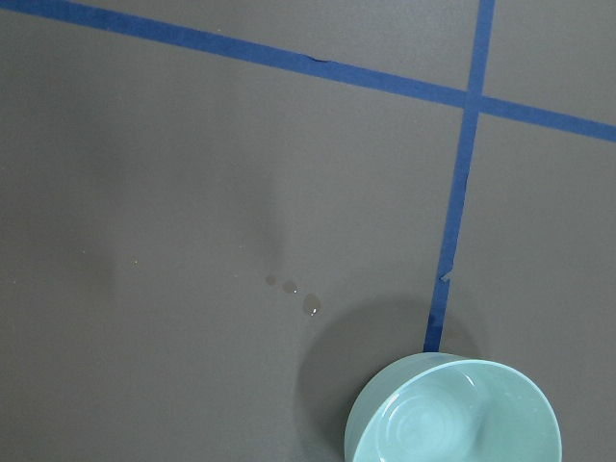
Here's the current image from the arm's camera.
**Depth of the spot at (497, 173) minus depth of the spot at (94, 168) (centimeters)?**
Approx. 4.3 cm.

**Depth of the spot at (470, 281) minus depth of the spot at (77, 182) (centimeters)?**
Approx. 4.7 cm.

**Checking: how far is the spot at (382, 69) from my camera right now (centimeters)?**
Approx. 24.9 cm.

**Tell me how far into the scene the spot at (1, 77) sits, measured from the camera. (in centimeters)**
Approx. 21.4 cm.

